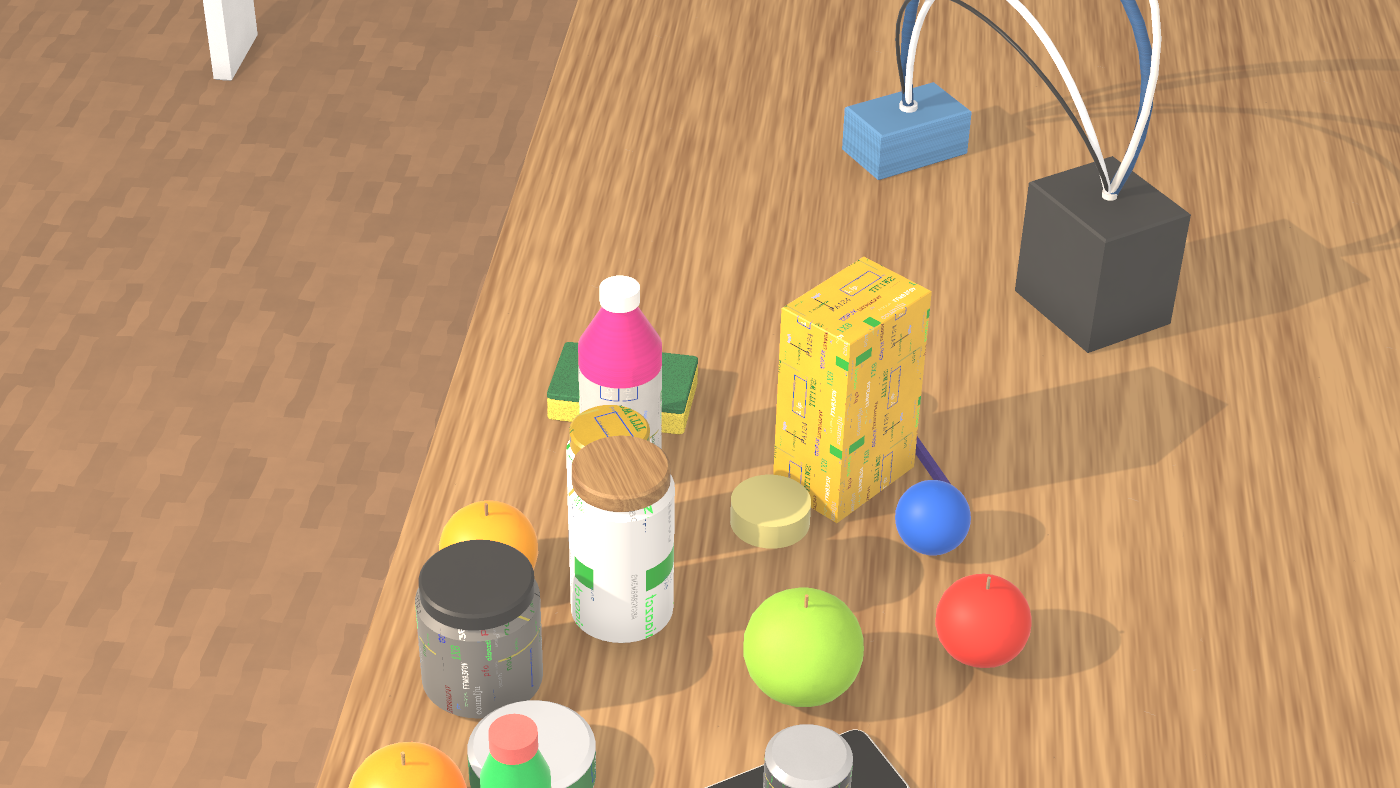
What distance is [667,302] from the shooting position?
6.192ft

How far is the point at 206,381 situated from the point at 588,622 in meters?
1.658

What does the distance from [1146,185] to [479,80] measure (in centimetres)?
210.3

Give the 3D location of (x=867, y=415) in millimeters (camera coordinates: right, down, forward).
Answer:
(126, 16, 1620)

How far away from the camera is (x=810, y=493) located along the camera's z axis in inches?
65.55

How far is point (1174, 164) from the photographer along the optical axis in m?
2.083

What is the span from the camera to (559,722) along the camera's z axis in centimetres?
144.3

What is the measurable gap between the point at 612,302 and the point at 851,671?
0.329m

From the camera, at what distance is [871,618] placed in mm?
1577

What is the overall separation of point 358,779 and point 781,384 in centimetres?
45.8

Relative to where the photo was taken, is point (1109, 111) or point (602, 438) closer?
point (602, 438)

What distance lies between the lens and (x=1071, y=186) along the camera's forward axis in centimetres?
183.1

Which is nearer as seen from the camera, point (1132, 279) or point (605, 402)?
point (605, 402)

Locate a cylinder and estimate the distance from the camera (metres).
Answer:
(770,511), 1.636 metres

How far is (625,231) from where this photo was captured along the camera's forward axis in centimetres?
197.5

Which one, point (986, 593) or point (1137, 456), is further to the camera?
point (1137, 456)

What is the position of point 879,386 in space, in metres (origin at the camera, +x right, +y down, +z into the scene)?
(0.134, -0.006, 1.614)

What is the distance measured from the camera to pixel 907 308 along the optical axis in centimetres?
159.3
